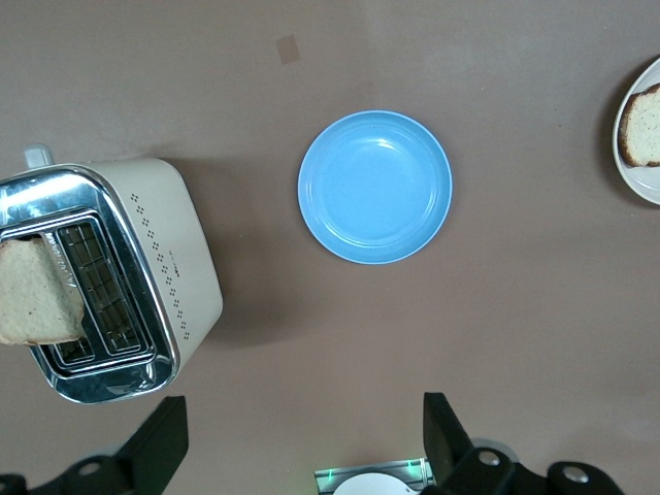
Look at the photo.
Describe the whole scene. A tabletop is seen from above, with a cream and chrome appliance holding a slice of bread on the left and an empty blue plate near the middle. Part of a white plate with another slice of bread shows at the right edge. Black gripper parts reach in from the bottom, with a shiny greenish item and a white rounded shape between them.
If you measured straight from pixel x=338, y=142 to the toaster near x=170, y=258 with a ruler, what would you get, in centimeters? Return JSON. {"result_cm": 24.8}
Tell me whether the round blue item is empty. Yes, it's empty.
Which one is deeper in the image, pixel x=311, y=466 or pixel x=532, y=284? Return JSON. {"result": "pixel x=311, y=466"}
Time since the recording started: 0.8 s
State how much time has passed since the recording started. 0.8 s
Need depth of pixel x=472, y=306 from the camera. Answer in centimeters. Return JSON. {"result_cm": 58.0}
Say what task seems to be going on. The robot seems to be handling slices of bread with a toaster and plates.
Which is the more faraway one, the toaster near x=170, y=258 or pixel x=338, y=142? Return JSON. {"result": "pixel x=338, y=142"}
